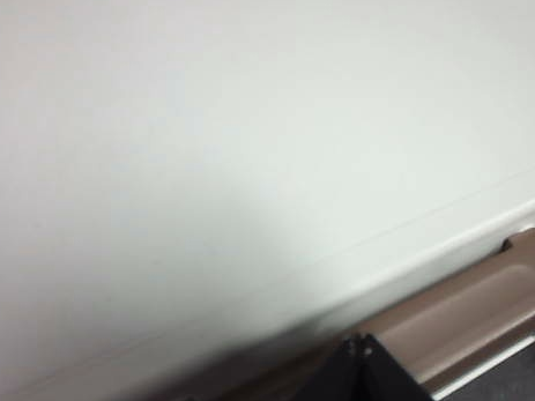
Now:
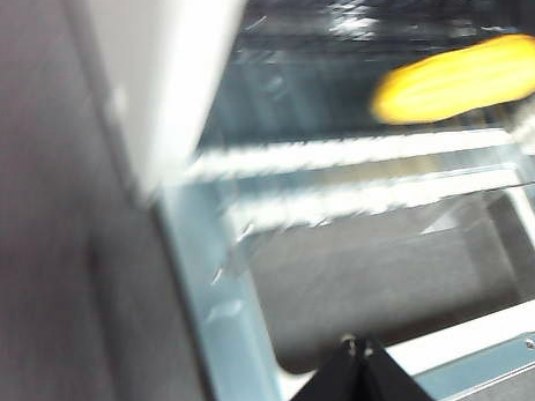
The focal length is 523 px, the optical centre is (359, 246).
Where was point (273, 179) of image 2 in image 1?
out of view
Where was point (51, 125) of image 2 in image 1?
out of view
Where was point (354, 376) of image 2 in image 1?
on the gripper
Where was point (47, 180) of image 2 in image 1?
out of view
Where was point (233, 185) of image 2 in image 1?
out of view
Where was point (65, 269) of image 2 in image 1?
out of view
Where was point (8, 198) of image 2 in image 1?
out of view
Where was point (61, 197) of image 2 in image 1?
out of view
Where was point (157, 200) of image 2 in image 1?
out of view
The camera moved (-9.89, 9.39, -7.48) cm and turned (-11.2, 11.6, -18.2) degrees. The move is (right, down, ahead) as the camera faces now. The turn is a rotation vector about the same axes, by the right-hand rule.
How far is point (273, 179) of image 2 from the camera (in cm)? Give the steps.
Same point in image 1: out of view, so can't triangulate
Estimated depth: about 31.9 cm
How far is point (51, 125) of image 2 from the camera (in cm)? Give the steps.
Same point in image 1: out of view, so can't triangulate
Estimated depth: about 31.2 cm
